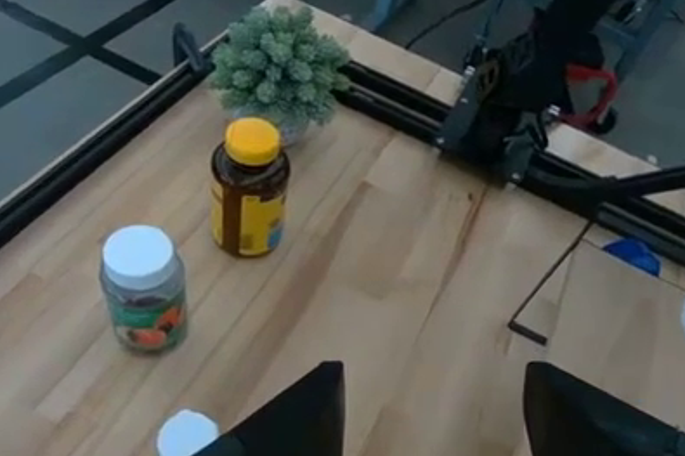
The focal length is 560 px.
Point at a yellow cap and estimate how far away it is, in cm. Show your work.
Location: (252, 141)
Opposite edges: (226, 142), (280, 142)
Size in the image = 280 - 226 = 54 px
Actual size ≈ 4.6 cm
Distance = focal length · actual size / size in the image = 560 · 4.6 / 54 = 47.7 cm
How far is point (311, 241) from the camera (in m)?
0.62
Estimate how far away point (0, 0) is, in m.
2.04
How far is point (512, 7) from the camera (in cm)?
266.0
